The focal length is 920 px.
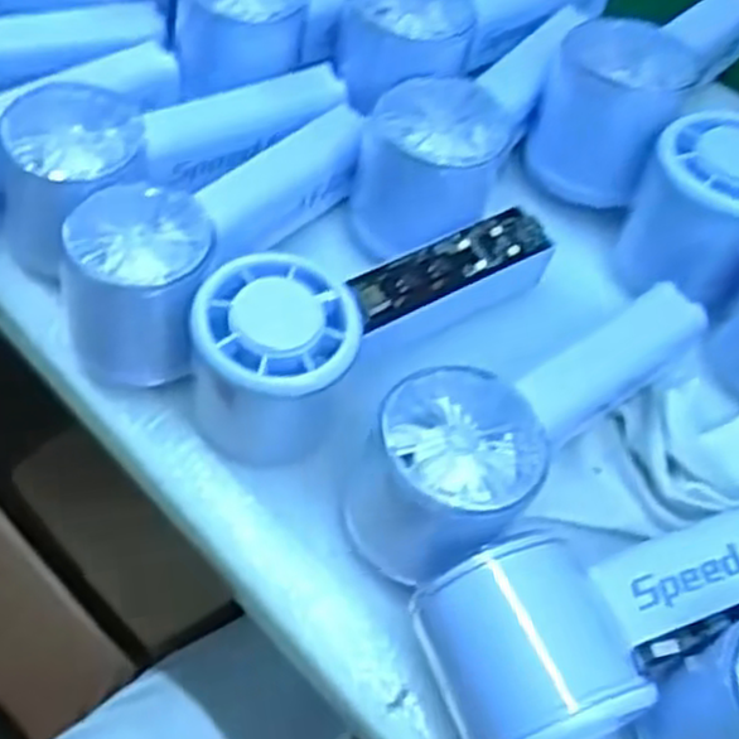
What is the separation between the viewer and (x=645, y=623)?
29.2cm

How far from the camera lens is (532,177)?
420 millimetres

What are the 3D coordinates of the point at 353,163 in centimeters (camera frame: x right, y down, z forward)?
(-0.7, -8.7, 39.0)

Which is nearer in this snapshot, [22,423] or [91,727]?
[91,727]

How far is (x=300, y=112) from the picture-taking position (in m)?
0.40

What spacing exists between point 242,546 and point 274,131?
17.4cm

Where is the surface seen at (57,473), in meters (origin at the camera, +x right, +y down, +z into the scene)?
(-0.233, 0.078, 0.666)

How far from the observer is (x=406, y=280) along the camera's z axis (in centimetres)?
35.0

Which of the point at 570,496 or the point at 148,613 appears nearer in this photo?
the point at 570,496

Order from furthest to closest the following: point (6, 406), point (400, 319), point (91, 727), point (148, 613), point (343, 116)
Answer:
point (148, 613)
point (6, 406)
point (91, 727)
point (343, 116)
point (400, 319)

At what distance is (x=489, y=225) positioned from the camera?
0.37m

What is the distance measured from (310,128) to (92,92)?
0.09 m

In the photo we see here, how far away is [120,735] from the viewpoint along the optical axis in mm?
477

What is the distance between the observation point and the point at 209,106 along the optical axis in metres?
0.39

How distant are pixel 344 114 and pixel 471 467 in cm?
17.8

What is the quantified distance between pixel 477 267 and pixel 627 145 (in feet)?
0.28

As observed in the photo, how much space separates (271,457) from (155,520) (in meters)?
0.41

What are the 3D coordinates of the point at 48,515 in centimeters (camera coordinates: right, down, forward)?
(-24.8, 11.2, 68.9)

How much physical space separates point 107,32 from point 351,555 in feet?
0.85

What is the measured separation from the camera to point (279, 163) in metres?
0.38

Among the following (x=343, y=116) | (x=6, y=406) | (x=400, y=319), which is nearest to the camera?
(x=400, y=319)

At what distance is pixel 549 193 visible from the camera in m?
0.42

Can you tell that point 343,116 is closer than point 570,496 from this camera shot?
No
